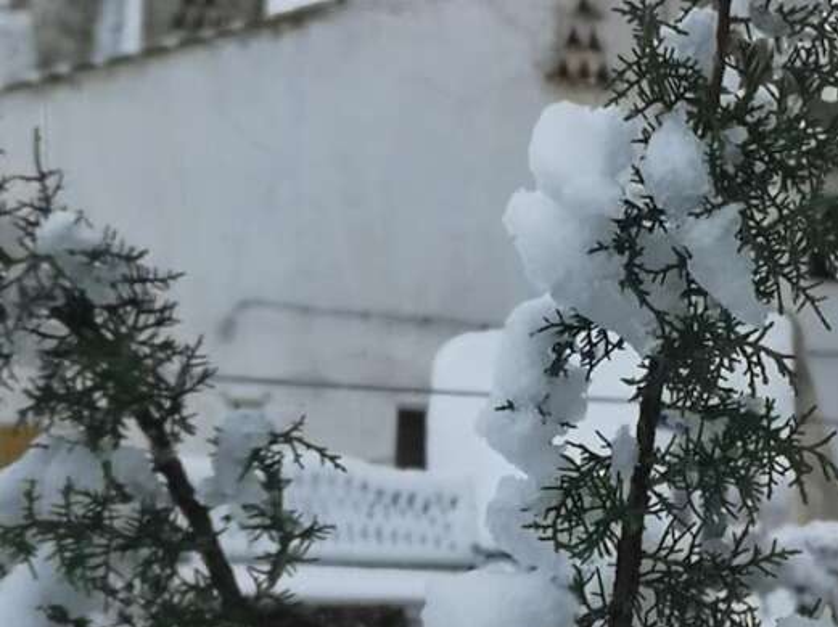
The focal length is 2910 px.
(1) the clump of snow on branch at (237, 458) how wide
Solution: 4cm.
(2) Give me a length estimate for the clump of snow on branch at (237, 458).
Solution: 8cm.
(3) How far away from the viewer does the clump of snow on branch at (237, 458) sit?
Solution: 223cm.
